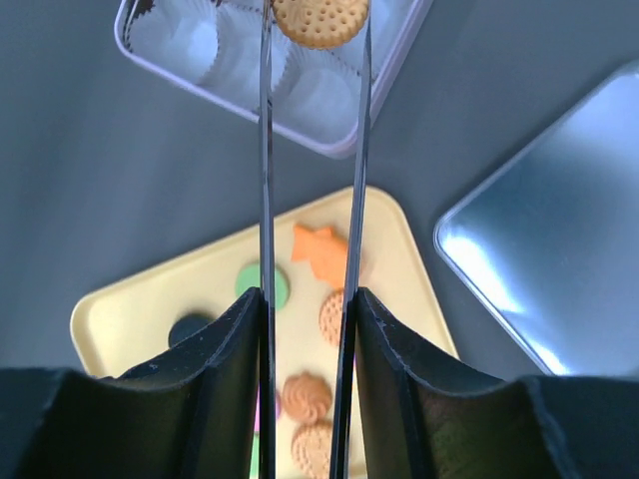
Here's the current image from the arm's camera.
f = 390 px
Viewed in portrait after an anticlockwise quarter-turn, does the yellow tray at (121, 323) lie toward the bottom or top?
bottom
In top-left-origin pixel coordinates, would checking whether the y of the dotted cookie at (333, 304) exceeds the y of the orange cookie at (307, 396) return true?
no
If you crop this photo from the bottom edge upward, is the orange cookie at (307, 396) the last of the two to be cut away, compared with the dotted cookie at (333, 304)?
no
